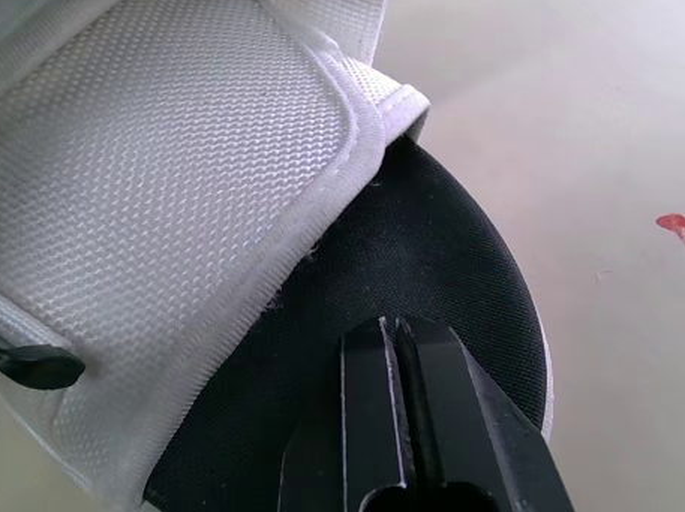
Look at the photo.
I'm trying to figure out if the surface at (159,220) or the black footbed at (441,258) is closer to the camera. Which?
A: the black footbed at (441,258)
B: the surface at (159,220)

B

How far does the surface at (209,307) lie from the point of view of this shot?
A: 0.08 metres
B: 0.11 metres

A

what is distance of the surface at (77,397) to the camera
A: 0.05 metres
B: 0.02 metres
C: 0.03 metres
D: 0.08 metres

D

depth of the surface at (77,42)
A: 0.03 metres
B: 0.09 metres
C: 0.05 metres

B

what depth is the surface at (66,398) at
A: 0.08 metres
B: 0.05 metres

A

The surface at (78,153) — depth?
A: 0.08 metres
B: 0.17 metres

A

Say the depth of the surface at (290,119).
A: 0.09 metres
B: 0.15 metres

A

